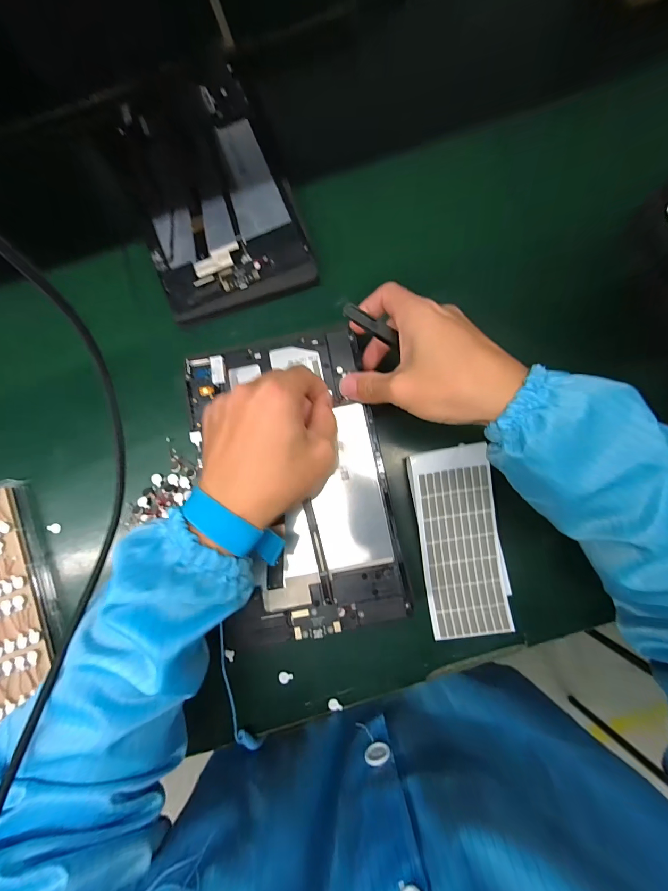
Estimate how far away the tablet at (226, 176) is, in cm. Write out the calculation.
Edges: (167, 78), (253, 303)
True size: about 24.7 cm
Size in pixels = sqrt((253 - 167)^2 + (303 - 78)^2) = 241 px
Focal length: about 350 px
Distance from the camera = focal length * true size / size in pixels = 350 * 24.7 / 241 = 35.9 cm
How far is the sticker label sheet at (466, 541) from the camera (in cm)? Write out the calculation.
Edges: (446, 448), (475, 637)
True size: about 17.1 cm
Size in pixels = sqrt((475 - 446)^2 + (637 - 448)^2) = 191 px
Distance from the camera = focal length * true size / size in pixels = 350 * 17.1 / 191 = 31.3 cm
